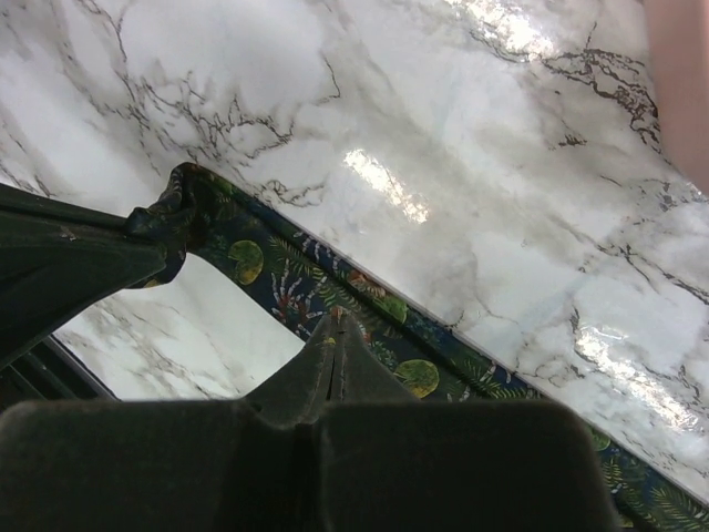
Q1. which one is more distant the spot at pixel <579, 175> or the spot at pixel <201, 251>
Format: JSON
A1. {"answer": "spot at pixel <201, 251>"}

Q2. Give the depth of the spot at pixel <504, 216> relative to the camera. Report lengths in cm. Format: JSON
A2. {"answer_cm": 16}

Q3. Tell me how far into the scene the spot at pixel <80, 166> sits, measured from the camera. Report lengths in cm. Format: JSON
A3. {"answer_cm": 23}

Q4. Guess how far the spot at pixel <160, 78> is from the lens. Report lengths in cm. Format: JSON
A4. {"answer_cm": 19}

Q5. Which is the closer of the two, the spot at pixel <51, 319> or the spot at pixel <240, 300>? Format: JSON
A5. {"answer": "spot at pixel <51, 319>"}

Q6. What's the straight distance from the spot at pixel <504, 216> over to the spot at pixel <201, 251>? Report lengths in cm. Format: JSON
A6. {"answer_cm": 14}

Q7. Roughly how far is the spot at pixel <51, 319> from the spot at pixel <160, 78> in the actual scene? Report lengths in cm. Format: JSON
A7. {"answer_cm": 11}

